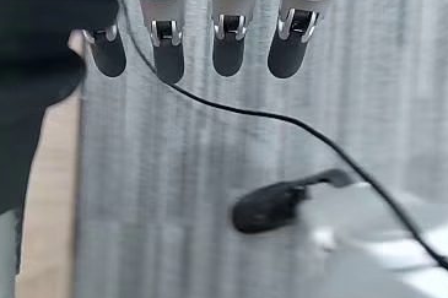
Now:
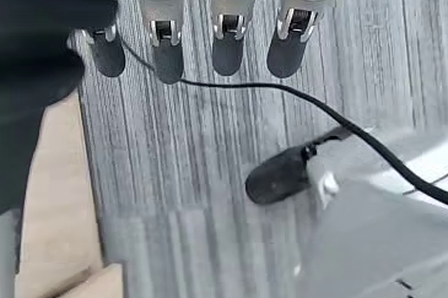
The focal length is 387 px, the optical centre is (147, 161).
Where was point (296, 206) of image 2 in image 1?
[276, 240]
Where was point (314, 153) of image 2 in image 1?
[307, 195]
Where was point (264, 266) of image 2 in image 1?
[234, 295]
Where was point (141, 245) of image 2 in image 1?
[114, 252]
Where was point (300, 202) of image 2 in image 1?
[281, 237]
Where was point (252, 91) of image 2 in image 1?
[253, 118]
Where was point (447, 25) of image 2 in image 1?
out of view
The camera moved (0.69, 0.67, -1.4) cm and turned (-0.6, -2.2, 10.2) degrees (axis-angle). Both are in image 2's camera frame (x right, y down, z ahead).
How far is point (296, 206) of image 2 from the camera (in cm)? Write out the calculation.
Same point in image 1: (276, 240)
Lens distortion: small
Corrected for the turn = (276, 240) rotated by (0.6, 2.2, -10.2) degrees = (304, 211)
Parallax in x = 304 - 296 = 8 px, too small to triangulate
Depth ≈ 58.5 cm
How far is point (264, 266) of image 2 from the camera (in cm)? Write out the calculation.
Same point in image 1: (234, 295)
Lens distortion: small
Corrected for the turn = (234, 295) rotated by (0.6, 2.2, -10.2) degrees = (272, 273)
Parallax in x = 272 - 264 = 8 px, too small to triangulate
Depth ≈ 60.6 cm
